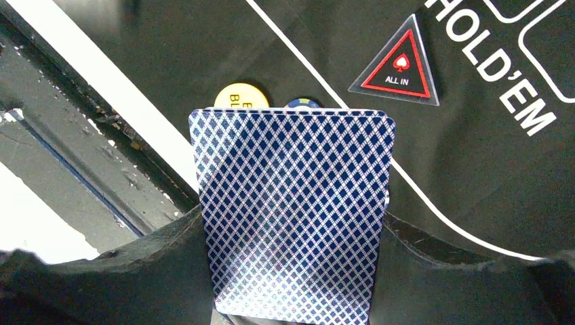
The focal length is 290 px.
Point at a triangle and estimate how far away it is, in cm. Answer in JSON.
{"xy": [396, 78], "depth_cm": 22.8}
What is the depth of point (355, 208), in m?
0.097
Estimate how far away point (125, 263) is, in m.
0.064
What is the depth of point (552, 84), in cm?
22.0
